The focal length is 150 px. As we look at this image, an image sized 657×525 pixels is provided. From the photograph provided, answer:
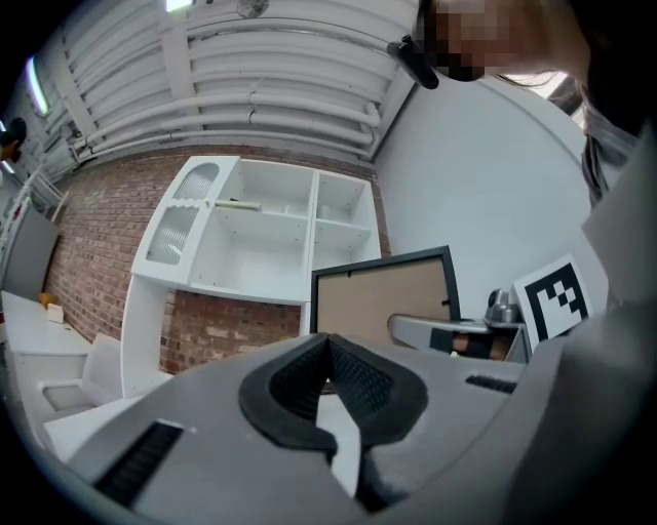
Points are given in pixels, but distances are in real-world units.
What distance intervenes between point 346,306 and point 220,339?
77.0 cm

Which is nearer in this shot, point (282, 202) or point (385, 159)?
point (282, 202)

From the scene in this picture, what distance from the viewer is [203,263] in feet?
1.634

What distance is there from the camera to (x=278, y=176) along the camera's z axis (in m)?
0.757

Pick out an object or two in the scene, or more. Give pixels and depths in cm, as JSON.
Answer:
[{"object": "white shelf", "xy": [256, 231], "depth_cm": 69.7}]

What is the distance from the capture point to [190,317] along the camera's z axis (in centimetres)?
61.0

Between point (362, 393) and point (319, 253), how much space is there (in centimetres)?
78.7

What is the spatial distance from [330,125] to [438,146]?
82.6 cm

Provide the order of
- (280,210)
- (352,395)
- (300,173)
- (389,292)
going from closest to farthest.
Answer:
(352,395)
(389,292)
(300,173)
(280,210)

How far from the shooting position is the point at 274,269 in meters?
0.753

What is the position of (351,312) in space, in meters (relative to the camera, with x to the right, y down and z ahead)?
(0.031, 0.069, 0.201)

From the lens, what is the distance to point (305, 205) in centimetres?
89.0

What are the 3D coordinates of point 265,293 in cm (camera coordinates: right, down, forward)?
(-20.7, 10.7, 48.0)

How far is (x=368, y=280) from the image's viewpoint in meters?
0.196

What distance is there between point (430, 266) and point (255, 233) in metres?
0.746

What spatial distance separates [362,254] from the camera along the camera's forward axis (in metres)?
0.750

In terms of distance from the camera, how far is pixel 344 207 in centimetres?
97.6

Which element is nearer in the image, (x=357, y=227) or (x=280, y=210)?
(x=357, y=227)
